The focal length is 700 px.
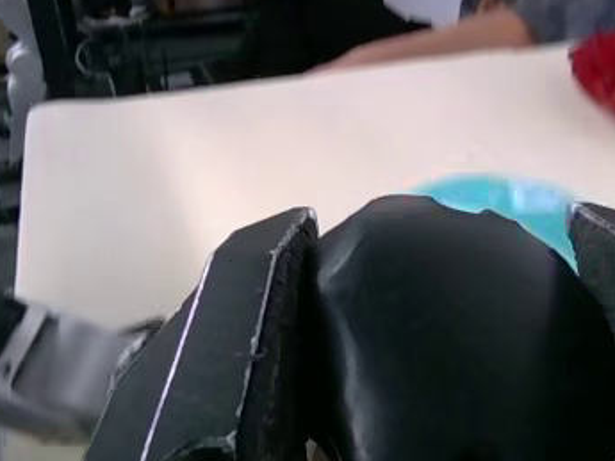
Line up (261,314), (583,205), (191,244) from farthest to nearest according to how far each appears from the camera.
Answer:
(191,244) → (583,205) → (261,314)

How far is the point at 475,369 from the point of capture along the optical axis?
71 millimetres

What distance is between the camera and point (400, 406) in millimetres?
69

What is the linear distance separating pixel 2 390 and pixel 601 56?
70.9 centimetres

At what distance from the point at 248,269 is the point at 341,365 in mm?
14

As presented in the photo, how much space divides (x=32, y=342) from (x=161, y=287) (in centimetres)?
16.1

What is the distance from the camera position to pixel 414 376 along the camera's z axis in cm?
7.0

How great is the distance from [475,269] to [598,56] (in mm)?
795

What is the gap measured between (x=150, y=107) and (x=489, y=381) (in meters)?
0.722

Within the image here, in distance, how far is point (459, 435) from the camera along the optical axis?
67mm

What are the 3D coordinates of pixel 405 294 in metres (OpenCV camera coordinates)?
(0.011, 0.007, 0.076)

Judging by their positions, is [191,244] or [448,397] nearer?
[448,397]

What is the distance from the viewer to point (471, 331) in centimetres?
7.3

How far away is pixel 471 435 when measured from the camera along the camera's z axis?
0.067 metres

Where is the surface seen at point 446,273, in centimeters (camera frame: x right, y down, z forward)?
(1.6, 0.5, 7.8)

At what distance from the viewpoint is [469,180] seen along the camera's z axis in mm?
364

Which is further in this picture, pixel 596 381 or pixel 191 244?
pixel 191 244

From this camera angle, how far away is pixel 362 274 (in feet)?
0.254

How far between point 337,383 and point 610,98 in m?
0.739

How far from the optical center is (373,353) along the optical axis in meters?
0.072

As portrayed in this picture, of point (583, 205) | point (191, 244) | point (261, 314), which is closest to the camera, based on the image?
point (261, 314)

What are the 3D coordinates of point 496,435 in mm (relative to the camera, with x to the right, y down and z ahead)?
(19, 20, 68)
